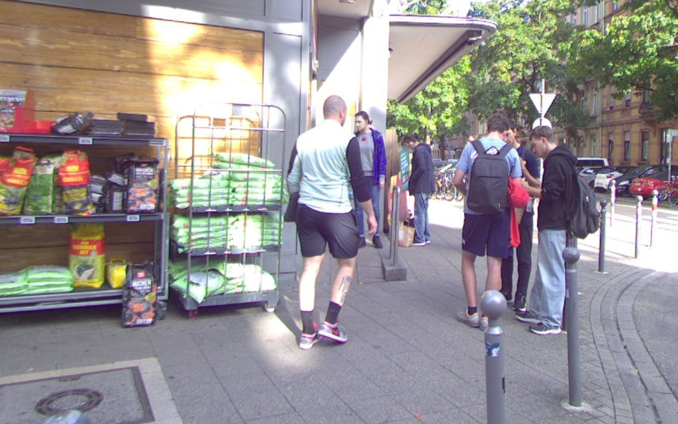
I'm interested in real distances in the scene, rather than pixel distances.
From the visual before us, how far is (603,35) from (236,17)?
75.1 ft

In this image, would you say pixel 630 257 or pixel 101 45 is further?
pixel 630 257

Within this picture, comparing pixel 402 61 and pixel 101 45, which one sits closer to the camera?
pixel 101 45

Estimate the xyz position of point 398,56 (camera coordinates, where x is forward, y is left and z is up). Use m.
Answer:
(12.91, -1.32, 3.33)

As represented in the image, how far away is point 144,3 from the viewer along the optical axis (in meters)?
5.27

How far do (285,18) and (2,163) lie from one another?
2.77 m

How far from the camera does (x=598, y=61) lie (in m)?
25.7

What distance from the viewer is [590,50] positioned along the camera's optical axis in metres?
23.6

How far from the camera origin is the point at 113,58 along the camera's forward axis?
206 inches

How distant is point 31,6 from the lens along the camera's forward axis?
4928mm

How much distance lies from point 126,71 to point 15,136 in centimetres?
117

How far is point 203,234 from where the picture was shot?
193 inches

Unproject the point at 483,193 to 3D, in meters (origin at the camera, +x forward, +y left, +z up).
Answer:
(4.78, -1.18, 0.15)

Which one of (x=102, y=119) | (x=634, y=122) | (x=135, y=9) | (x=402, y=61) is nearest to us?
(x=102, y=119)

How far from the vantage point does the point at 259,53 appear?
5777 millimetres

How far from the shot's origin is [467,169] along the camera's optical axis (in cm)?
498

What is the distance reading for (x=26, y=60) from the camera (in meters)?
4.96

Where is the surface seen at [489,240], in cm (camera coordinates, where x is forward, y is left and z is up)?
(504, -128, -23)

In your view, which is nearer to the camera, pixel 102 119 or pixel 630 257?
pixel 102 119

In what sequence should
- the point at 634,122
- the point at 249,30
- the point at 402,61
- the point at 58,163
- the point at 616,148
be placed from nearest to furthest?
the point at 58,163, the point at 249,30, the point at 402,61, the point at 634,122, the point at 616,148

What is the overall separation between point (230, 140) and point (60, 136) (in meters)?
1.26

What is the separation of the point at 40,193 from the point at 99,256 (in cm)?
70

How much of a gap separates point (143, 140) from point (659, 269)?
22.9 feet
